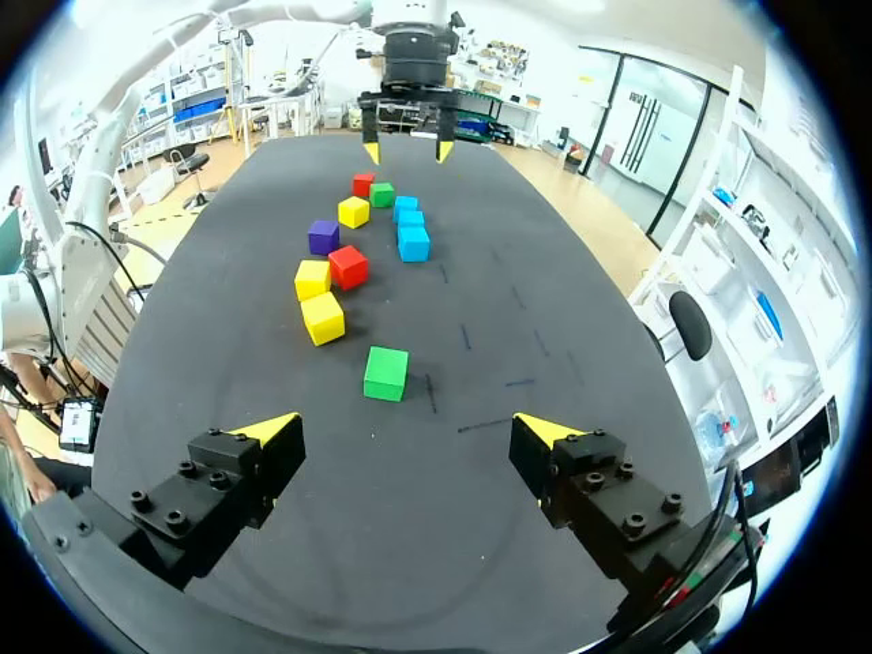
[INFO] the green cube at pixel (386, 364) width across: 30 mm
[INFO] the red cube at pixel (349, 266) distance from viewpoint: 277 mm
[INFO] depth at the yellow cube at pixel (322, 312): 234 mm
